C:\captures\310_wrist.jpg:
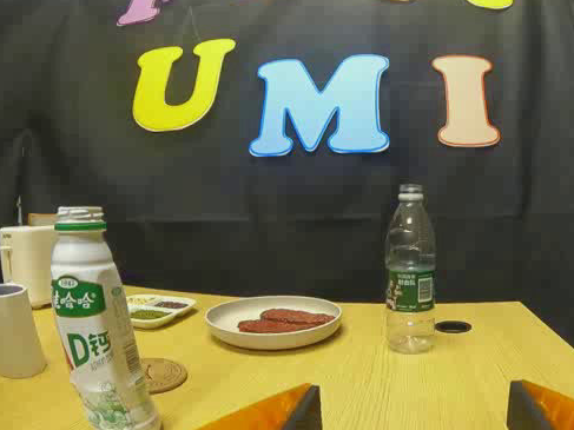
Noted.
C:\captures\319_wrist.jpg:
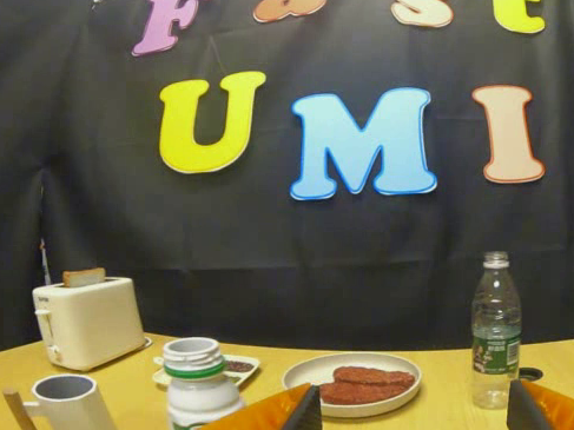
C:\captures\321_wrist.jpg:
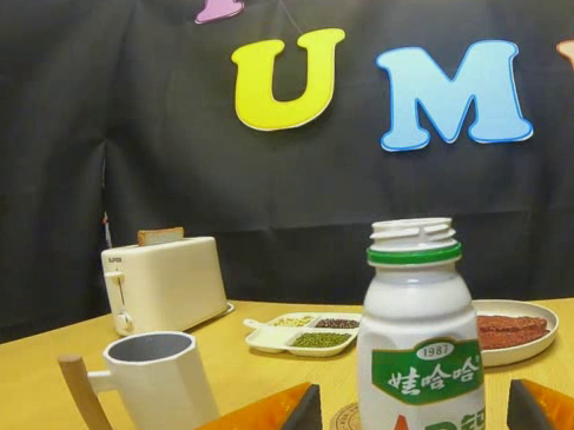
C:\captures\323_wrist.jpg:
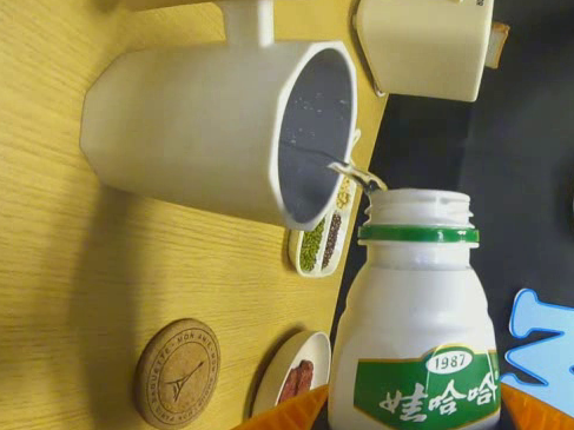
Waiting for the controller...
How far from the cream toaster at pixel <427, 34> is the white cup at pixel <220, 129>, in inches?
14.9

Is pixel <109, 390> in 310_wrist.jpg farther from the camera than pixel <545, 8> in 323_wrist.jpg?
no

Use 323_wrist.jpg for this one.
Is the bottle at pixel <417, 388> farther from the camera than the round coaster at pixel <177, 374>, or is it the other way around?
round coaster

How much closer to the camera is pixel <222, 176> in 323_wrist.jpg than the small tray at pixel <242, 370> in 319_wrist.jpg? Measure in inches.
17.6

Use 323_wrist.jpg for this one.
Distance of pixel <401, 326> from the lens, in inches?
3.7

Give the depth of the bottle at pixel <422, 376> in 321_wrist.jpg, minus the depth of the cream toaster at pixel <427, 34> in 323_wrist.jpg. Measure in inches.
-9.8

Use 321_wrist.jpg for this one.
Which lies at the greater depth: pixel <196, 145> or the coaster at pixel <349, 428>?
pixel <196, 145>

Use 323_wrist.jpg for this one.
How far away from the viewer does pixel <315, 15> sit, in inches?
12.6

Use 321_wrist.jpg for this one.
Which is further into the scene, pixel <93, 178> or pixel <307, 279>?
pixel <93, 178>

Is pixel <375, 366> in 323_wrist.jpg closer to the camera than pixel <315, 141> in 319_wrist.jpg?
yes

